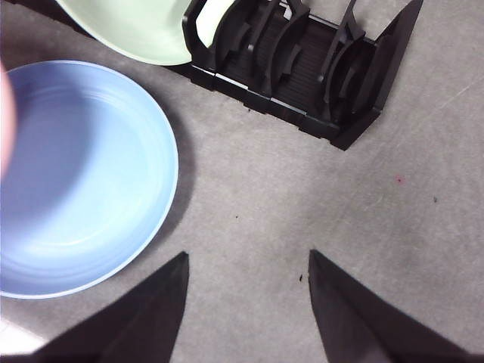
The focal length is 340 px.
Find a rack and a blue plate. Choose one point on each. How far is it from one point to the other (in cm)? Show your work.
Rack: at (302, 76), depth ~ 33.6 cm
Blue plate: at (76, 174), depth ~ 29.6 cm
Offset across the image ~ 22.4 cm
Depth offset = 33.6 - 29.6 = 4.0 cm
Distance = sqrt(offset across the image**2 + depth offset**2) = sqrt(22.4**2 + 4.0**2) = 22.8 cm
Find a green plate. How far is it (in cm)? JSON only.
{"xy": [129, 26], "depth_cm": 29.0}
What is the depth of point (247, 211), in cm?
30.6
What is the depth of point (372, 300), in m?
0.09
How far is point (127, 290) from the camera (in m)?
0.28
